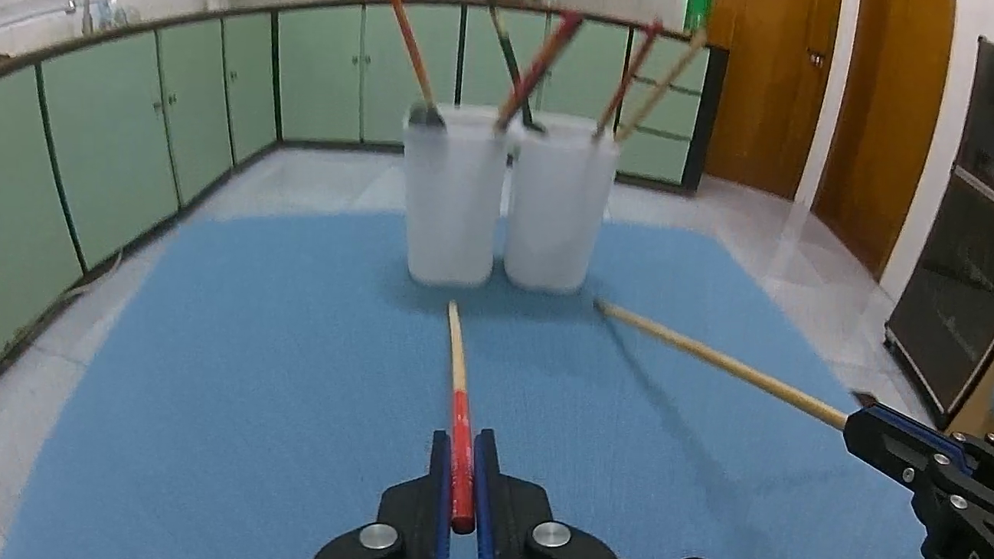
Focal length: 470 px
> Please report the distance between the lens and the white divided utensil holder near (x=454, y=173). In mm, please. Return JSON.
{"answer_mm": 290}
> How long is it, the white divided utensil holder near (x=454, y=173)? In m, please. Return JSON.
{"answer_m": 0.135}
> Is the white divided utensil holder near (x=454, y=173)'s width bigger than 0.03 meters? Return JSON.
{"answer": true}
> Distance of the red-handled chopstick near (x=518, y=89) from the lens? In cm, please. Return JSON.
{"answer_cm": 25.3}
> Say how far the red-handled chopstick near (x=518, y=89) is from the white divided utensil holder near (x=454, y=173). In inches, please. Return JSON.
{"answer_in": 2.7}
